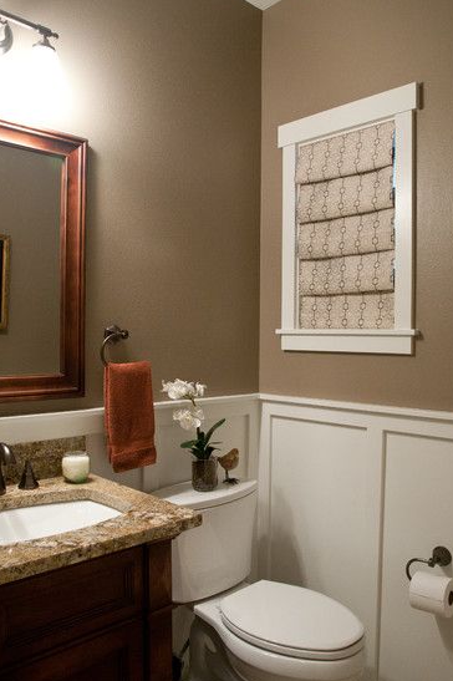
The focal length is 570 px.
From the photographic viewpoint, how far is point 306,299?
224cm

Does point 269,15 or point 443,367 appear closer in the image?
point 443,367

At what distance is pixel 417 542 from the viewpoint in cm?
190

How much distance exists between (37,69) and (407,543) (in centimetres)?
192

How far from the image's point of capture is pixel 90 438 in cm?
182

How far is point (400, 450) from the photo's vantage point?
1.94 m

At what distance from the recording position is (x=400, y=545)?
1.94 metres

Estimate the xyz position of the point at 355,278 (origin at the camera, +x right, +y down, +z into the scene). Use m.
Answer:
(0.47, -0.23, 2.07)

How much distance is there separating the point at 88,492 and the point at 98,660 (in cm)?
46

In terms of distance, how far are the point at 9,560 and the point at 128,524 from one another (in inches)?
11.2

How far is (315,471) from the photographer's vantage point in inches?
86.1

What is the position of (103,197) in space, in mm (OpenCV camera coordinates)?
(-401, -469, 1884)

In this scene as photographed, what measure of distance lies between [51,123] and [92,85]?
8.7 inches

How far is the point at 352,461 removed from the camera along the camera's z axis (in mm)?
2077

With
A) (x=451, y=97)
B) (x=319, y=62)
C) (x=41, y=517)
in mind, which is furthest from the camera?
(x=319, y=62)

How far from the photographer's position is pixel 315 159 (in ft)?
7.23

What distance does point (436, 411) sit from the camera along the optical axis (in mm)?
1856

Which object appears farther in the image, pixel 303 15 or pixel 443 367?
pixel 303 15

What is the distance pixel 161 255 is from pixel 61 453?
767 millimetres

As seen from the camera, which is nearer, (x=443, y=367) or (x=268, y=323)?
(x=443, y=367)

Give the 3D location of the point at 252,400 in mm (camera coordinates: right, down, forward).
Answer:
(106, 247, 2352)

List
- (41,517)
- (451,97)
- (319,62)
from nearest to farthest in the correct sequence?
1. (41,517)
2. (451,97)
3. (319,62)

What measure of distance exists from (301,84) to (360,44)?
273 mm
